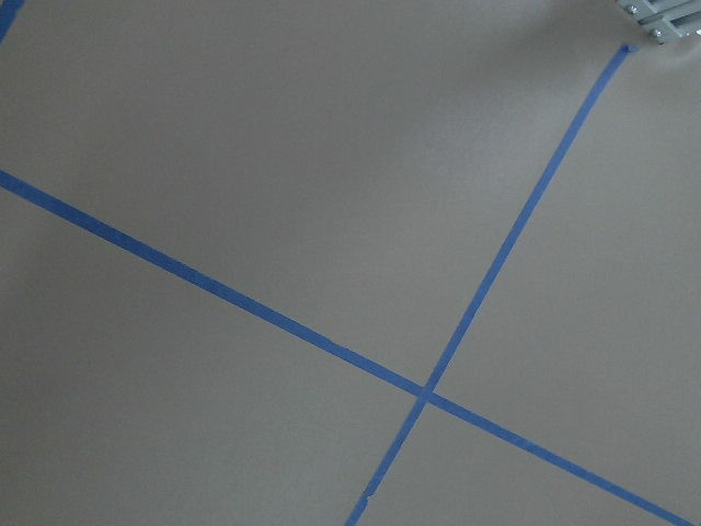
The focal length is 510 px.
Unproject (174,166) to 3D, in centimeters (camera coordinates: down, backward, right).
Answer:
(-7.1, -36.0, -12.5)

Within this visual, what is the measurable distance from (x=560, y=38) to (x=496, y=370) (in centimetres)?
28.9

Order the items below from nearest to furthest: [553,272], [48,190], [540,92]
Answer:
[48,190] → [540,92] → [553,272]

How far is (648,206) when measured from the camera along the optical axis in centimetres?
47.6

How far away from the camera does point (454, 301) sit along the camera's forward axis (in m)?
0.44

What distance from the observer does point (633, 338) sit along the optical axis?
49.5cm

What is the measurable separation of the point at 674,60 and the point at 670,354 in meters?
0.28

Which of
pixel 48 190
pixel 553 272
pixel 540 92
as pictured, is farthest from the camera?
pixel 553 272

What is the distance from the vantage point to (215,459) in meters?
0.40

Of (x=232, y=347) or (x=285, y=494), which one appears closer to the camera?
(x=232, y=347)

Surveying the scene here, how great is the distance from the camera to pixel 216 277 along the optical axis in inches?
14.96

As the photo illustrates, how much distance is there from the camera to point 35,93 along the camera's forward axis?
0.33m

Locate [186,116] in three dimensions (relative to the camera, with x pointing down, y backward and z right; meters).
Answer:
(-0.105, -0.358, -0.115)

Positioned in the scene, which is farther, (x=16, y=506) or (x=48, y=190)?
(x=16, y=506)

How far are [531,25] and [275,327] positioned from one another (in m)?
0.32

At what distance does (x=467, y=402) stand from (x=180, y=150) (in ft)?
1.04

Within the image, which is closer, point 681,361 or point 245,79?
point 245,79

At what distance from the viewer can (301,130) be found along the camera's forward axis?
1.248 feet

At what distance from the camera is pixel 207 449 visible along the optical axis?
39.8 centimetres

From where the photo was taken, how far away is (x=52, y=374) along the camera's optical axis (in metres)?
0.36

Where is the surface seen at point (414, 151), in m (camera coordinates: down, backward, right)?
(-0.091, -0.406, 0.051)

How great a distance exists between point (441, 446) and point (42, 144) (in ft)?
1.29

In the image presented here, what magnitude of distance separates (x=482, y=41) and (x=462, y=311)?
222 mm
